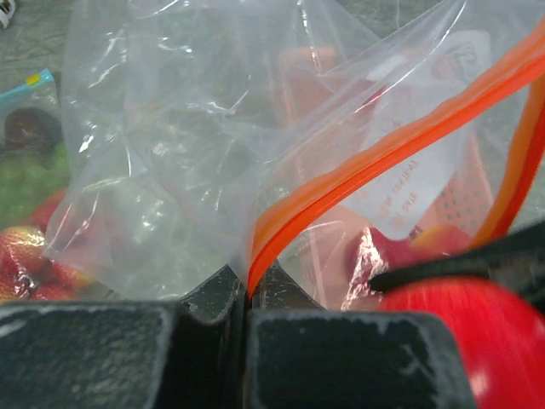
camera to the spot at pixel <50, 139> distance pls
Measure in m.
0.343 m
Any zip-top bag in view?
Yes
